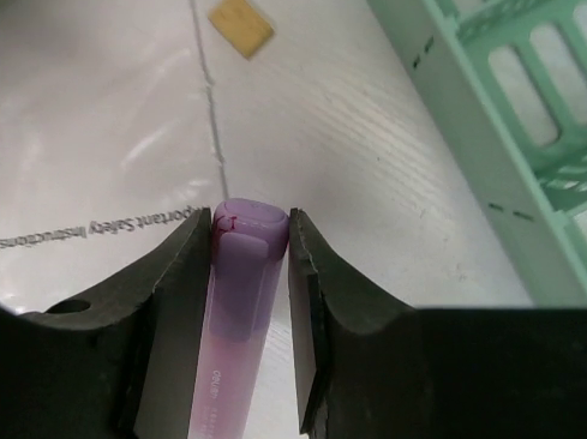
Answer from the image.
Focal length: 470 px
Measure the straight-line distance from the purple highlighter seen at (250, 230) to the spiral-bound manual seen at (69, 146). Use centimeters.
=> Somewhere around 19.2 cm.
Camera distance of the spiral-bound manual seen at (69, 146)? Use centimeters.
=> 28.4 cm or so.
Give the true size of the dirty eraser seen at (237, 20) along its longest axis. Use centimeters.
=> I'd say 3.3 cm.
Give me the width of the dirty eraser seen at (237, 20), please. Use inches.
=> 0.9 in, roughly.
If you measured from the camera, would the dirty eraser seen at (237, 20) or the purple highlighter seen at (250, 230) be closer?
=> Going with the purple highlighter.
